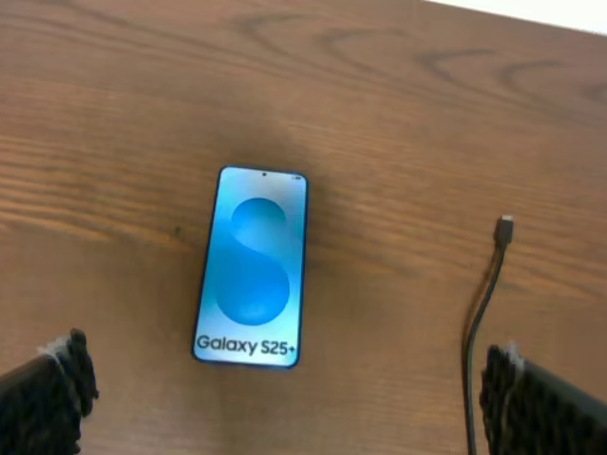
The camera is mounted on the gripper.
viewer distance to the point at (505, 396) (m) = 0.09
the point at (471, 201) depth (m) = 0.38
camera depth of the point at (218, 253) (m) = 0.31
